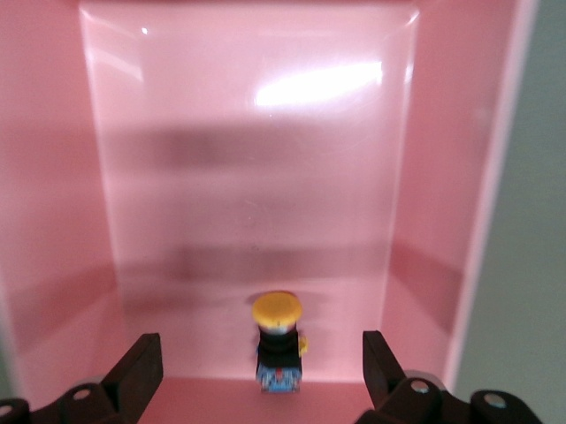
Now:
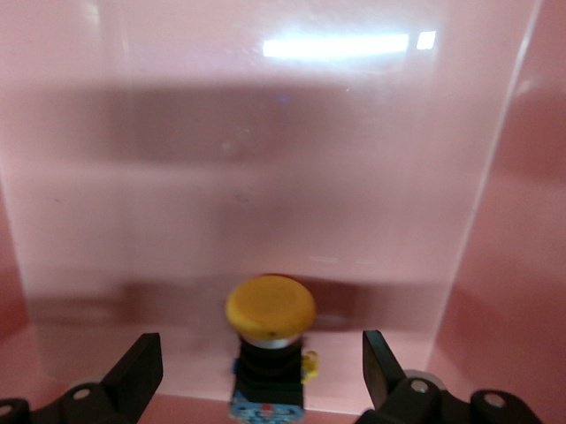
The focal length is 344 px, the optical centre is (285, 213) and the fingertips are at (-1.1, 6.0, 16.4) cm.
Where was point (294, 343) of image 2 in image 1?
[292, 330]
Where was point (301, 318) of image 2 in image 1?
[294, 314]
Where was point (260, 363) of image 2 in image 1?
[272, 344]
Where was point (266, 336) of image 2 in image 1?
[275, 327]
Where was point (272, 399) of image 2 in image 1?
[282, 365]
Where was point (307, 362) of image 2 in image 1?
[301, 343]
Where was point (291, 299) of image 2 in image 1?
[288, 304]
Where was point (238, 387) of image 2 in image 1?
[262, 360]
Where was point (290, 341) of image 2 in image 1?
[289, 329]
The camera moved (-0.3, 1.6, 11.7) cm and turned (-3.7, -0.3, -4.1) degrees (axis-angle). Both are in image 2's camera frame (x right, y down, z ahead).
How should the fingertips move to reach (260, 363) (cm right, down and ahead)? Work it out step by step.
In image 1: (272, 344)
Lens distortion: small
With the camera's turn undone = (272, 344) rotated by (3.7, 0.3, 4.1) degrees = (266, 318)
Disparity in y = 318 - 363 = -45 px
Pixels from centre = 318 - 213 = 105 px
Depth = (focal length * move down - pixels from centre * move ahead) / disparity = (344 * 1.6 - 105 * 11.7) / (-45) = (550.4 - 1228.5) / (-45) = -678.1 / (-45) = 15.1 cm
Right of the camera = (x - centre x) * depth / focal length = (260 - 285) * 15.1 / 344 = -1.1 cm
Down from the camera = (y - centre y) * depth / focal length = (363 - 213) * 15.1 / 344 = 6.6 cm
From the fingertips = (right, down, depth) - fingertips = (-1.1, 6.6, 15.1) - (-1.1, 6.0, 16.4) = (0.0, 0.6, -1.3) cm
Between the fingers? yes
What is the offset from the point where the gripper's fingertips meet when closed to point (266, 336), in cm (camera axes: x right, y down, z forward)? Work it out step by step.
In image 1: (275, 327)
Lens distortion: small
With the camera's turn undone = (275, 327) rotated by (3.7, 0.3, 4.1) degrees = (270, 302)
Disparity in y = 302 - 336 = -34 px
Pixels from centre = 302 - 213 = 89 px
Depth = (focal length * move down - pixels from centre * move ahead) / disparity = (344 * 1.6 - 89 * 11.7) / (-34) = (550.4 - 1041.3) / (-34) = -490.9 / (-34) = 14.4 cm
Right of the camera = (x - centre x) * depth / focal length = (266 - 285) * 14.4 / 344 = -0.8 cm
Down from the camera = (y - centre y) * depth / focal length = (336 - 213) * 14.4 / 344 = 5.1 cm
From the fingertips = (right, down, depth) - fingertips = (-0.8, 5.1, 14.4) - (-1.1, 6.0, 16.4) = (0.3, -0.9, -2.0) cm
Between the fingers? yes
